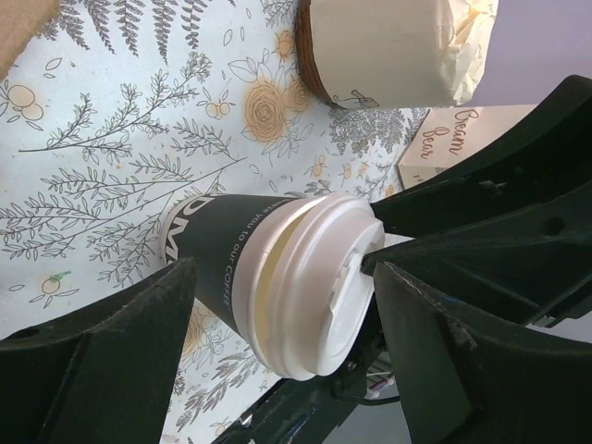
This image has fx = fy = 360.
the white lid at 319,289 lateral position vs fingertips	right 14 mm
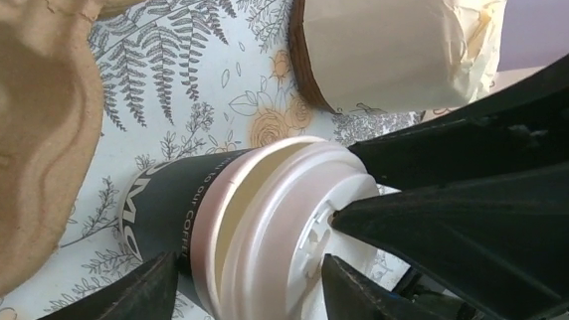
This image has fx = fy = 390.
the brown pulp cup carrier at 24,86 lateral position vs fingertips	left 84 mm
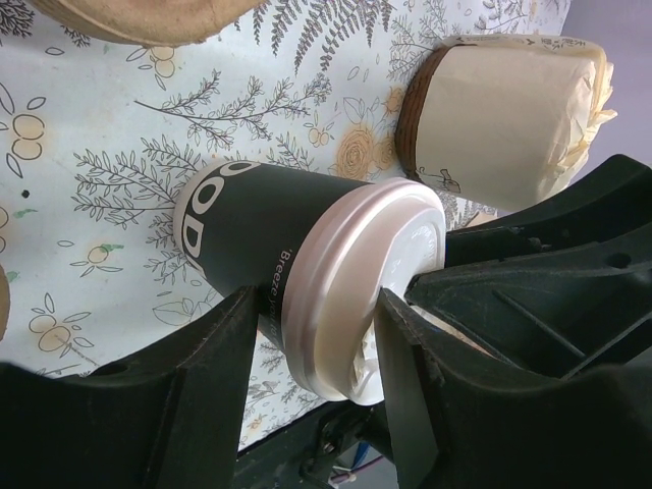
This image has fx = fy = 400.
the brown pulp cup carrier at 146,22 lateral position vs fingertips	left 41 mm
